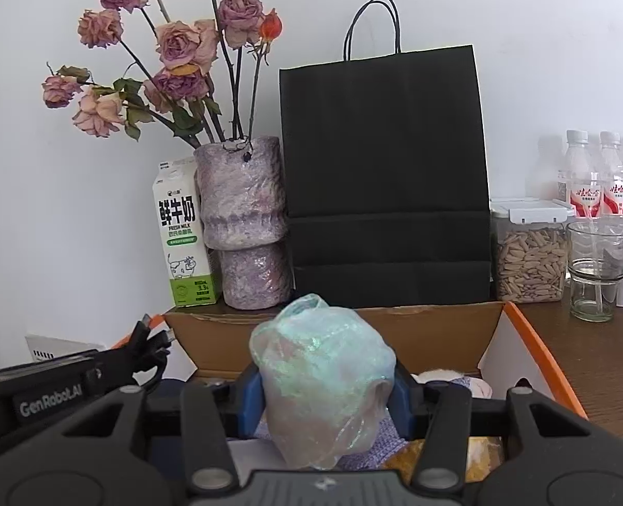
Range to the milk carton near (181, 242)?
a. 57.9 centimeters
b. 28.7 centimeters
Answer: a.
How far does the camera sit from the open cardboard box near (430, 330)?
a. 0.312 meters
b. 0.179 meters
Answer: a.
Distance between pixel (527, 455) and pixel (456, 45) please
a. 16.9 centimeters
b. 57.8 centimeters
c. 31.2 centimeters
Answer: b.
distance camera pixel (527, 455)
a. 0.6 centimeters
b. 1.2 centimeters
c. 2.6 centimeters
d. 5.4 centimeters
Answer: d.
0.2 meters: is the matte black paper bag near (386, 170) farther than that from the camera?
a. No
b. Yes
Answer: b.
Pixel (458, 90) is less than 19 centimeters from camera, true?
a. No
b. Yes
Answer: a.
